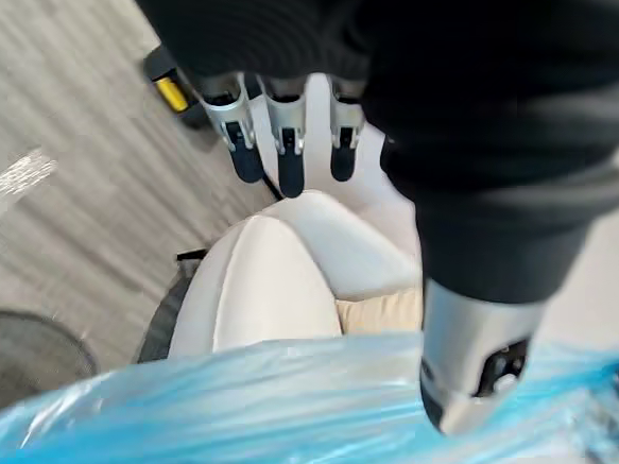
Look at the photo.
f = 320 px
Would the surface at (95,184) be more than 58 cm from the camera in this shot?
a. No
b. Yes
b
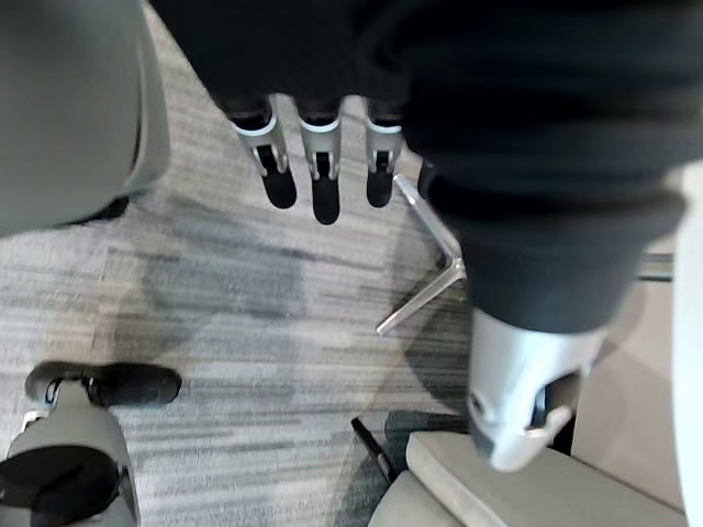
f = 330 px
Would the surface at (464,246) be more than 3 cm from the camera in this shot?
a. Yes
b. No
a
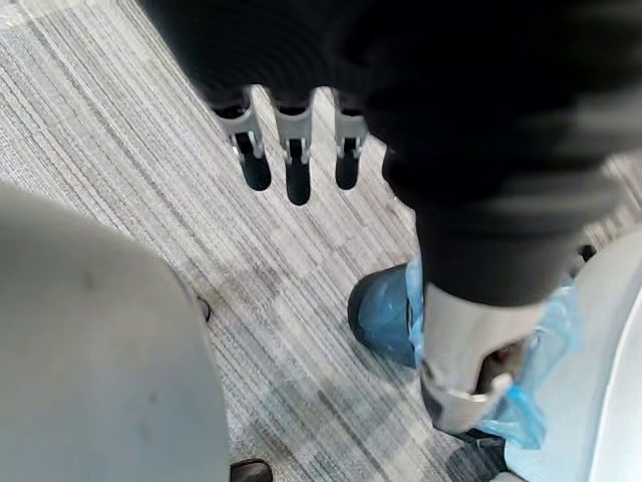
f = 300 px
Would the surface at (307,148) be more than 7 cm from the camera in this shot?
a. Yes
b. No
a
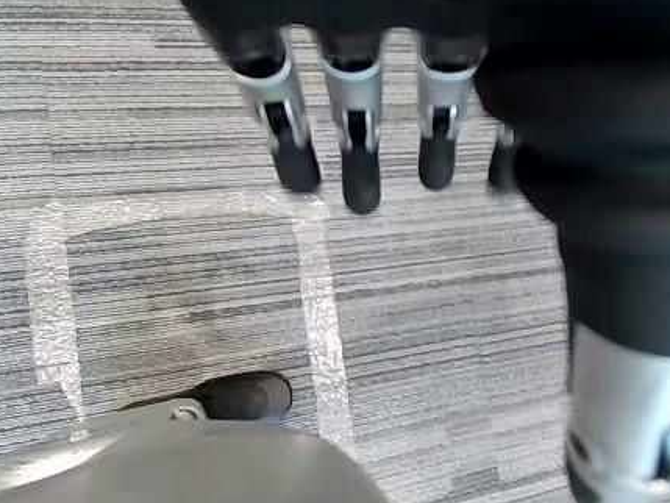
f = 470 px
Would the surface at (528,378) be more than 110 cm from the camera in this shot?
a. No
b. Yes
a
